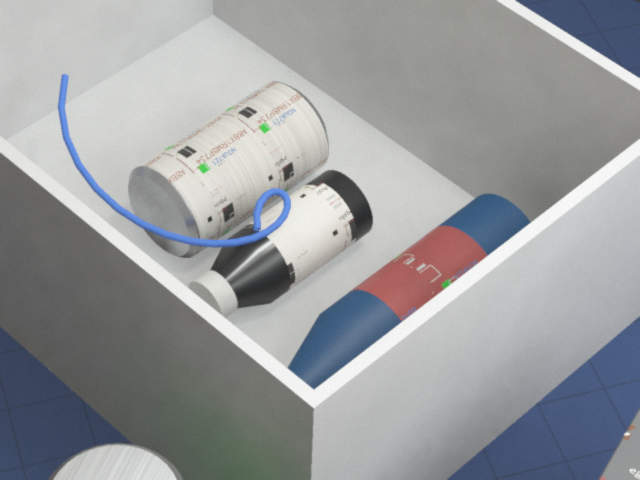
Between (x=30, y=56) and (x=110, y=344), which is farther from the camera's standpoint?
(x=30, y=56)

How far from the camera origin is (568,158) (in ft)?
3.685

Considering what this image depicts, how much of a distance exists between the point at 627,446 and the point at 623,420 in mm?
199

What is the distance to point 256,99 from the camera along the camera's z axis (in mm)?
1182

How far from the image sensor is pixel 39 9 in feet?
3.916

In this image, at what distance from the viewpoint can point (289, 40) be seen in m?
1.280

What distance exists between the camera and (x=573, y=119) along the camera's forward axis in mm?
1101

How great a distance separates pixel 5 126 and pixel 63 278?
240mm

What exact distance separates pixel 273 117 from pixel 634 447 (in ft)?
1.217

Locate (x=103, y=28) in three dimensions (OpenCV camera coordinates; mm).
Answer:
(-147, -143, 1252)

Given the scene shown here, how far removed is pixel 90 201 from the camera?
1.205 m

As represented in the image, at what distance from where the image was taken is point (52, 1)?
3.933ft

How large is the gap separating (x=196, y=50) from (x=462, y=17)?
25.2cm

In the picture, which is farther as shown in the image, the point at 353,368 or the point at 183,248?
the point at 183,248

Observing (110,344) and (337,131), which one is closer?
(110,344)

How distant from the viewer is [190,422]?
1001 millimetres

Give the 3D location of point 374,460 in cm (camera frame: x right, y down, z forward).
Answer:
(2.9, 11.6, 97.4)
